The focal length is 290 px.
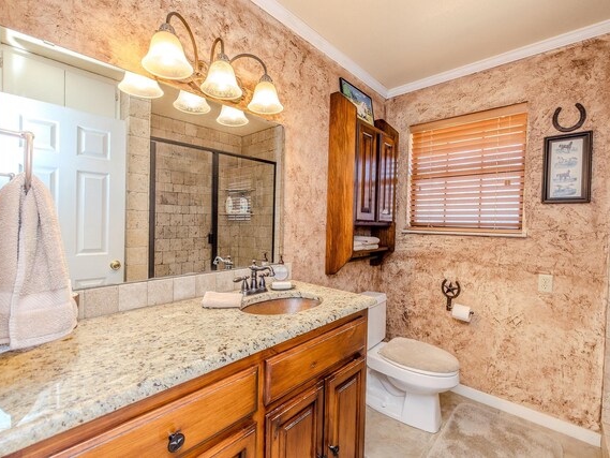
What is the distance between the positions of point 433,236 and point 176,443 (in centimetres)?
225

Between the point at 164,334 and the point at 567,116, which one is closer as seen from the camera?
the point at 164,334

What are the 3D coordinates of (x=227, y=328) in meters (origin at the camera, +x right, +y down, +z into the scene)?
(-0.25, 0.33, 0.95)

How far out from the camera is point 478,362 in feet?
7.22

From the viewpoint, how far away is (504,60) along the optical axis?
2.09 meters

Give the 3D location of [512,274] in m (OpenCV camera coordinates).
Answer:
(1.46, 0.32, 2.07)

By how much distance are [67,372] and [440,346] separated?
2444 mm

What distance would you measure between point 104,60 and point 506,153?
2443mm

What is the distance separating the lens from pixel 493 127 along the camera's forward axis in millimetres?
2182

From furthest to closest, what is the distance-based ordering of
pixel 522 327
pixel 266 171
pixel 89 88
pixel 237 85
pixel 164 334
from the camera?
1. pixel 522 327
2. pixel 266 171
3. pixel 237 85
4. pixel 89 88
5. pixel 164 334

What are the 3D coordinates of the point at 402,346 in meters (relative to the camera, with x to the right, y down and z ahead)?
(0.67, 0.81, 2.02)

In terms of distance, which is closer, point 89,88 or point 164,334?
point 164,334

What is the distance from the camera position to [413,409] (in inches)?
75.1

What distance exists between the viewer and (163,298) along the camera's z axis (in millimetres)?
1234

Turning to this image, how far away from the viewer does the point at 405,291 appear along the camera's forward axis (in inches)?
100

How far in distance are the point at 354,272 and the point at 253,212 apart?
1125 mm

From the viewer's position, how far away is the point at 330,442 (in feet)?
3.88

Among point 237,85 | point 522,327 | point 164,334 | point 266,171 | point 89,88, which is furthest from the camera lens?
point 522,327

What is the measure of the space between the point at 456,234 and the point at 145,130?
7.19ft

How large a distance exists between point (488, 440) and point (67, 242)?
7.99ft

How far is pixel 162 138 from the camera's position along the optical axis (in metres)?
1.24

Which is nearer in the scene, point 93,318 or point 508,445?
point 93,318

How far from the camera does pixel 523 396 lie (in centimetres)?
203
